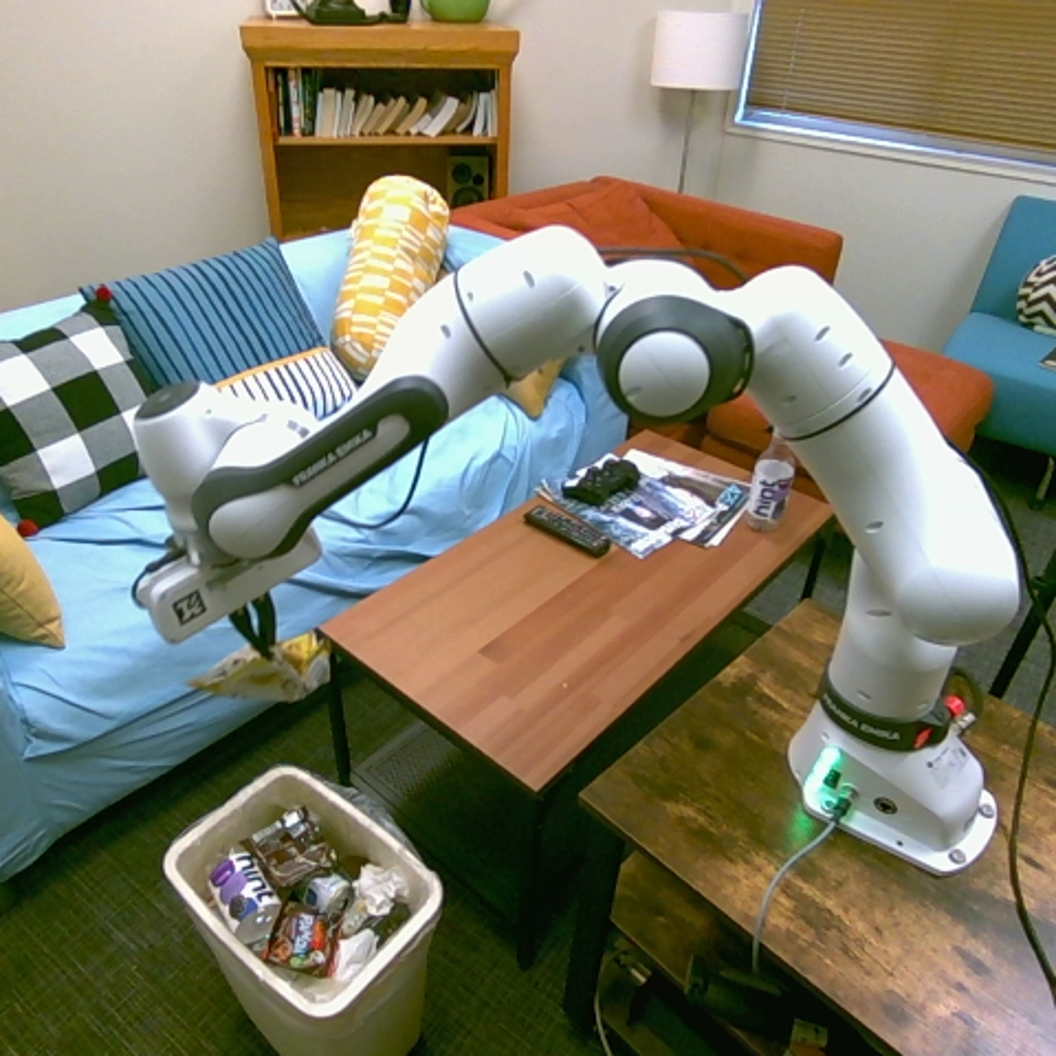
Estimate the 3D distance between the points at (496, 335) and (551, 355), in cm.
5.6
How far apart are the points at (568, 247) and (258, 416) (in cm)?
33.5
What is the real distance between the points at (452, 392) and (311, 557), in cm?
34.6
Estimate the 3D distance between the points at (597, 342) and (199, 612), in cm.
50.6
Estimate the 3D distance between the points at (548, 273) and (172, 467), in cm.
39.9
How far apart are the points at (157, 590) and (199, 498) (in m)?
0.170
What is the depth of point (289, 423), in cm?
84.0
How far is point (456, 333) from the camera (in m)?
0.734
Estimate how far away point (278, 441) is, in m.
0.813
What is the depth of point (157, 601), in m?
0.896
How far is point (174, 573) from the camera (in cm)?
90.7
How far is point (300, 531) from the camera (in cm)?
78.6
